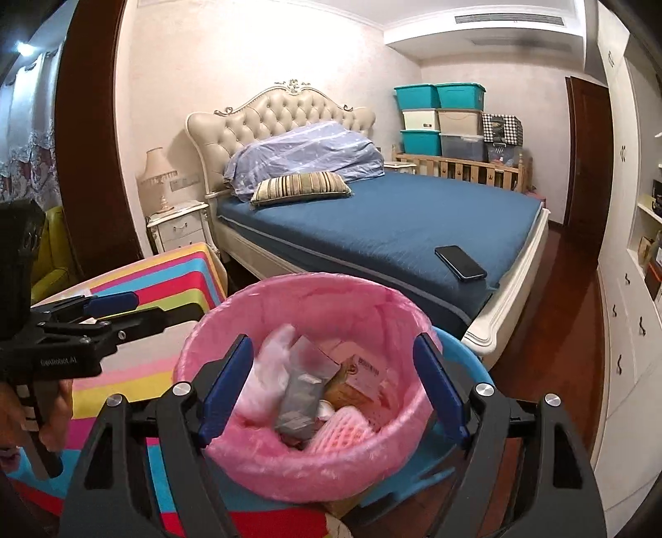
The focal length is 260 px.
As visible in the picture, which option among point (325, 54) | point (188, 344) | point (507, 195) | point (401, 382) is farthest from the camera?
point (325, 54)

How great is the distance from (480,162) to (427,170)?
771mm

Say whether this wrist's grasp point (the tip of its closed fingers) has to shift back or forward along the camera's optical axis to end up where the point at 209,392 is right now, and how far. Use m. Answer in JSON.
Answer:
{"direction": "back", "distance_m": 0.056}

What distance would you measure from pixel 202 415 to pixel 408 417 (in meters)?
0.12

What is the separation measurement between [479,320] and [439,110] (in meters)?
3.00

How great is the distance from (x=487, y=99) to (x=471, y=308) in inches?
146.10

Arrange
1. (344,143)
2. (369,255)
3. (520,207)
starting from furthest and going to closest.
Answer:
(344,143) → (520,207) → (369,255)

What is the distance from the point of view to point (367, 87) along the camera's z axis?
99.67 inches

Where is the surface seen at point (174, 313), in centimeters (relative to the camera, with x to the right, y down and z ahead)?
(-22.0, 5.5, 29.9)

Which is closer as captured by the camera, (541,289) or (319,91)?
(541,289)

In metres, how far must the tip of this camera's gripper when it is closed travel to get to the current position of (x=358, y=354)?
0.21

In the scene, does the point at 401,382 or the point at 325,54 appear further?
the point at 325,54

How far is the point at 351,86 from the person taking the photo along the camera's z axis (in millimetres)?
2396

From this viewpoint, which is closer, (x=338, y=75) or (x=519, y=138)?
(x=519, y=138)

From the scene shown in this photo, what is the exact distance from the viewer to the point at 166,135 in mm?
1470

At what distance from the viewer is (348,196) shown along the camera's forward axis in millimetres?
1359

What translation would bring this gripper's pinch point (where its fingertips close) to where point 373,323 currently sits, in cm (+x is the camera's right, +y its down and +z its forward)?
(4.5, 2.2, 16.4)

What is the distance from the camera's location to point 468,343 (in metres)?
0.49

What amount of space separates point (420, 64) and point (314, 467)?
479.2 cm

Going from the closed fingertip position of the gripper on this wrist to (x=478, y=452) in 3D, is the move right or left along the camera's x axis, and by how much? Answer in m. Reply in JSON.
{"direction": "right", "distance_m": 0.037}

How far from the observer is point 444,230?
32.36 inches

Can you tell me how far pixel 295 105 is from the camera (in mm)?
1974

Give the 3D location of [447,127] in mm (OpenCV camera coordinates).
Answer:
(1361, -1760, 2487)

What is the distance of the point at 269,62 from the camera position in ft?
5.73

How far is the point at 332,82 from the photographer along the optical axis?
7.317 feet

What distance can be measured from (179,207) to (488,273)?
1887 millimetres

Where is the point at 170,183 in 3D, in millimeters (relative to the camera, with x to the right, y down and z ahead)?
(-1309, -720, 1645)
